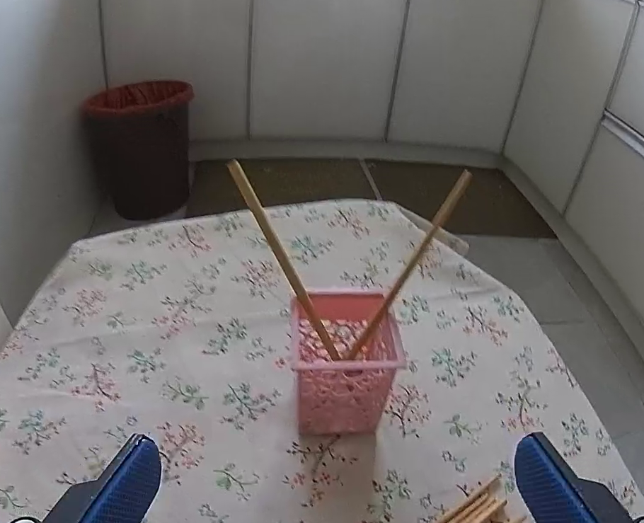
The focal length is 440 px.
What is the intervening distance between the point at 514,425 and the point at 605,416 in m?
0.482

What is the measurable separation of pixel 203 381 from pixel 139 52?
3.238ft

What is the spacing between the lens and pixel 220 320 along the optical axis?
432 mm

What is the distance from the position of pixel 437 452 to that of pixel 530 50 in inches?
48.24

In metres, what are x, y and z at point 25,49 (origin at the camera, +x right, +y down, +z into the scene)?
(-0.527, -0.399, 0.578)

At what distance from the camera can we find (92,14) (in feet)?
2.789

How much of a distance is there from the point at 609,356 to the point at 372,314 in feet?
2.431

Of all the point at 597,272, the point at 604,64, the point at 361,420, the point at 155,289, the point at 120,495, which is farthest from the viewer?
the point at 597,272

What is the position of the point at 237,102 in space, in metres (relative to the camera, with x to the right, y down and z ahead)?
(-0.233, -0.443, 1.137)

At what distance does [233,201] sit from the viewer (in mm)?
1094

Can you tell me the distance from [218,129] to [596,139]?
3.275 ft

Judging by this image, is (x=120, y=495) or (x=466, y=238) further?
(x=466, y=238)

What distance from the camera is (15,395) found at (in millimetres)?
334

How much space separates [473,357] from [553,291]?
0.639 meters

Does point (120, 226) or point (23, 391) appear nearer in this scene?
point (23, 391)

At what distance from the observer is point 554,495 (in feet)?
0.256

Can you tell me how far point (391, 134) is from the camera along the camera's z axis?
1262mm

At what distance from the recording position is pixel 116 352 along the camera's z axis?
1.278 ft

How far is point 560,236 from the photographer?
3.578 feet

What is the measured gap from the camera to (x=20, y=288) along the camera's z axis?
628 mm

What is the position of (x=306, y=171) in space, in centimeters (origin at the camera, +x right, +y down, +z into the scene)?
(-4.4, -25.9, 124.0)

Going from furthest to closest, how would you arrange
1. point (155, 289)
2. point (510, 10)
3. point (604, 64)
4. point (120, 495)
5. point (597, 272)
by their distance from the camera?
point (510, 10) → point (597, 272) → point (604, 64) → point (155, 289) → point (120, 495)

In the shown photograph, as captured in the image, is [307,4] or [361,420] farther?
[307,4]
